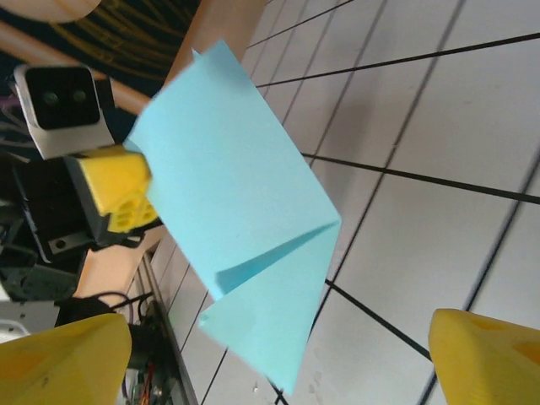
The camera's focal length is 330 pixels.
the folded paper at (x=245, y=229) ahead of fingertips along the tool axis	7.4 centimetres.
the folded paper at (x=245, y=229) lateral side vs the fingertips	Left.
